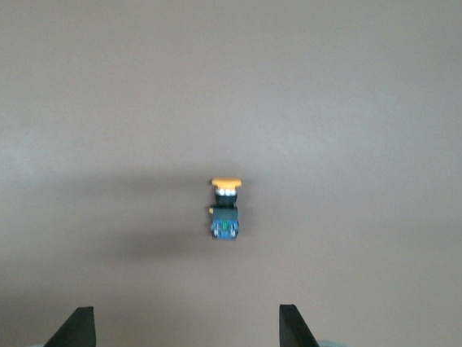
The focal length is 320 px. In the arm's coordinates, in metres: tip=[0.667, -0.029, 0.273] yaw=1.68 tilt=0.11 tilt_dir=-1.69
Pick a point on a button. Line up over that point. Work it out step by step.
Button: pixel (224, 209)
Where the gripper would land: (217, 225)
Gap right in the image ≈ 0.010 m
Gap up in the image ≈ 0.019 m
Image right, in the arm's axes = (cos(yaw), sin(yaw)) = (cos(1.68), sin(1.68)) = (-0.109, 0.994)
Image up, in the arm's axes = (-sin(yaw), cos(yaw)) = (-0.994, -0.109)
Move = gap right × image right + gap up × image up = 0.010 × (-0.109, 0.994) + 0.019 × (-0.994, -0.109) = (-0.020, 0.008) m
New position = tip + move = (0.667, -0.029) + (-0.020, 0.008) = (0.647, -0.021) m
Length of the move = √((-0.020)² + 0.008²) = 0.022 m
Lined up before moving (within 0.02 m)? 0.022 ≥ 0.02, so no
